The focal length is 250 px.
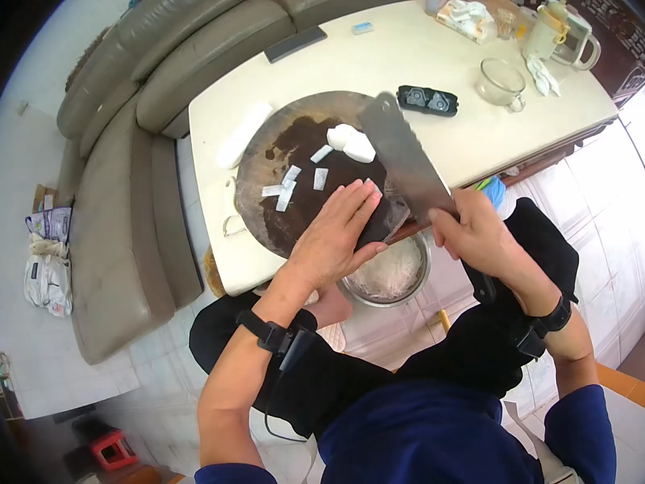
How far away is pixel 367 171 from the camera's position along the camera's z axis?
0.36m

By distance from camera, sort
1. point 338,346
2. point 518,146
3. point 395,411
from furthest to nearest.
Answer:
point 338,346, point 518,146, point 395,411

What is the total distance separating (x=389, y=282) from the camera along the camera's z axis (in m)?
0.76

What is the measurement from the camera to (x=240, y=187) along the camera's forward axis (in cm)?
42.3

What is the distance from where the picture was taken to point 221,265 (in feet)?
1.52

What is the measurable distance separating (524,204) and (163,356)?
1.75 m

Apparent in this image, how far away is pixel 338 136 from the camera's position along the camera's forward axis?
1.154 feet

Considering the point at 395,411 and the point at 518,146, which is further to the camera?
the point at 518,146

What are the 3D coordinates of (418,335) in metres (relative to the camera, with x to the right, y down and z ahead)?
(0.324, 0.319, 0.761)

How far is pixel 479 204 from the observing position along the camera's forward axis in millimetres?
197

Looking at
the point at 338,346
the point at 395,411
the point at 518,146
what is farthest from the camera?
the point at 338,346

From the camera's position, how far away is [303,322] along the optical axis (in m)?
0.53

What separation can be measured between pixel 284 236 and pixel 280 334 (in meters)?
0.15

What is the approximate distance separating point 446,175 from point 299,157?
0.24 meters

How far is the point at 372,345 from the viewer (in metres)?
0.80

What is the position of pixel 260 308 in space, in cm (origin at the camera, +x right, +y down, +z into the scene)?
(-8.0, 8.5, 30.4)

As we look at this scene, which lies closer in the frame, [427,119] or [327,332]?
[427,119]

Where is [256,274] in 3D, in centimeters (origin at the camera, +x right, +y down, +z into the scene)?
(-12.0, 5.8, 43.4)

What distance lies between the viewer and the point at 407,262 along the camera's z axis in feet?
2.47

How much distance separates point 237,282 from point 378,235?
0.903ft

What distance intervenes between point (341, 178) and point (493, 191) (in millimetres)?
550

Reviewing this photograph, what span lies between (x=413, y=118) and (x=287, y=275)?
1.130 feet
